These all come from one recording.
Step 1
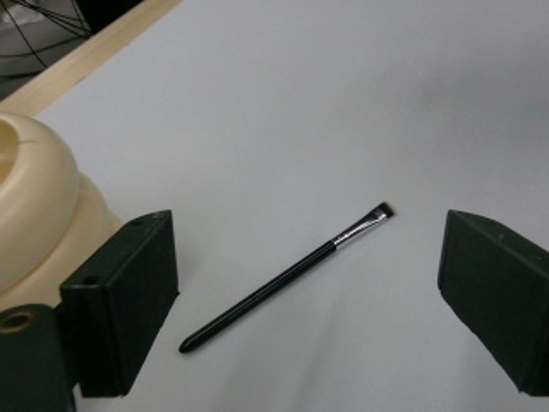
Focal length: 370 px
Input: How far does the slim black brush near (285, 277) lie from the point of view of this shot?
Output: Depth: 8.3 inches.
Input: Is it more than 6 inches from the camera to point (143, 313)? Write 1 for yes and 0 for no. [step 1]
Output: 0
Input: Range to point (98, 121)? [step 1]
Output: It's 12.9 inches away.
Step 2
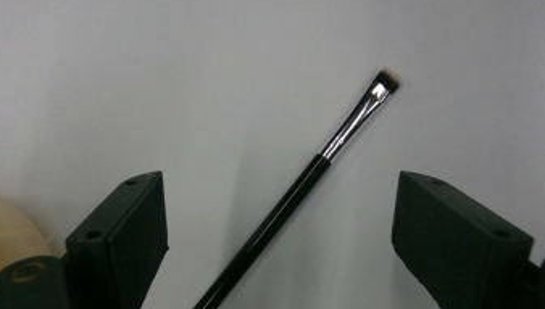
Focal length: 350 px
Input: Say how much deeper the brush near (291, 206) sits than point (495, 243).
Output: Close to 3.3 inches.
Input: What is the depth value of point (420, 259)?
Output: Roughly 3.6 inches.
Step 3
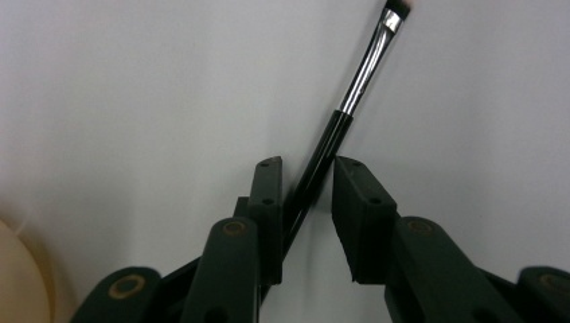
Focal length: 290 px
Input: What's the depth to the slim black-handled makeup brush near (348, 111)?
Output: About 4.4 inches from the camera.
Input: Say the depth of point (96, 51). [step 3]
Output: Maybe 4.6 inches.
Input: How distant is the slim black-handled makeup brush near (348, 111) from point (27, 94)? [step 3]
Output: I get 5.1 inches.
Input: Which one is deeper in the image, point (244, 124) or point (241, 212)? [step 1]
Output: Looks like point (244, 124).
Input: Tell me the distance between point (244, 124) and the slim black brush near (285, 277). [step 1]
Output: 5.8 inches
